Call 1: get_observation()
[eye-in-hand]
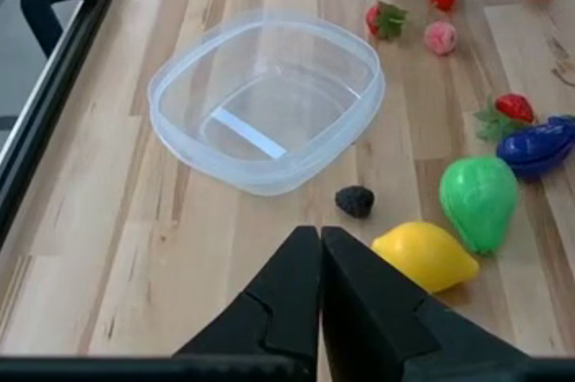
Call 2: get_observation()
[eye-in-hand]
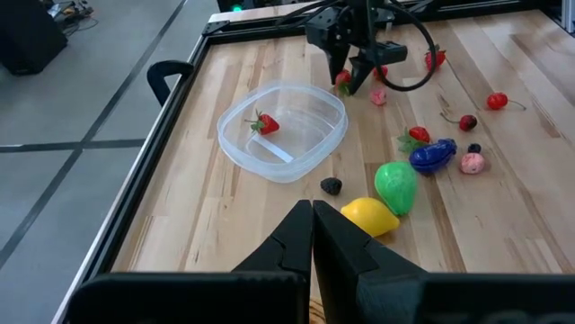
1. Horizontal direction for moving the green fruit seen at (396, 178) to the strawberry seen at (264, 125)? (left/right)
Left.
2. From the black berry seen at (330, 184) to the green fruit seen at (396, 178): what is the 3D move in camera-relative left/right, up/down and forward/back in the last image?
Right by 2.7 in / up by 0.4 in / back by 2.0 in.
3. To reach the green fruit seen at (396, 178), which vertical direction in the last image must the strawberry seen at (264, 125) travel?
Down.
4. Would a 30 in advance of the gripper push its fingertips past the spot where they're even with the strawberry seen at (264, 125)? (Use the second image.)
Yes.
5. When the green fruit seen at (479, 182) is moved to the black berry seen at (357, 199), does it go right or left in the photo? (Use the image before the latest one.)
Left.
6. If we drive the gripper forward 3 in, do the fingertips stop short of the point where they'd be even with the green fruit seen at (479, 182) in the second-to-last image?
Yes.
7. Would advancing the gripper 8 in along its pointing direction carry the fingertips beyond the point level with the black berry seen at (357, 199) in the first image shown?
No.
